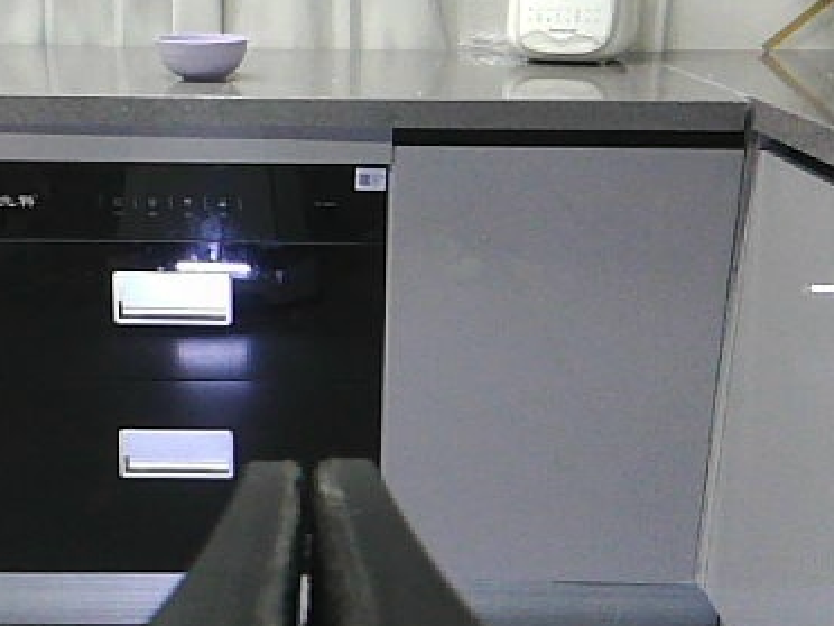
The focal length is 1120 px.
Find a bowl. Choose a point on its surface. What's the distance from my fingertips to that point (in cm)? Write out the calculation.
Where the fingertips would meet: pixel (314, 546), depth ≈ 12.0 cm
Bowl: pixel (196, 54), depth ≈ 153.6 cm
Ahead = object depth − fingertip depth = 153.6 − 12.0 = 141.6 cm
Right of the fingertips ≈ -16.2 cm
Down from the fingertips ≈ -32.3 cm
Total distance = √(ahead² + right² + down²) = √(141.6² + (-16.2)² + (-32.3)²) = 146.1 cm
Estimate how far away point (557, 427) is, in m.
1.58
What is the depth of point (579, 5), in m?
1.75
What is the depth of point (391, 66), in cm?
176.9
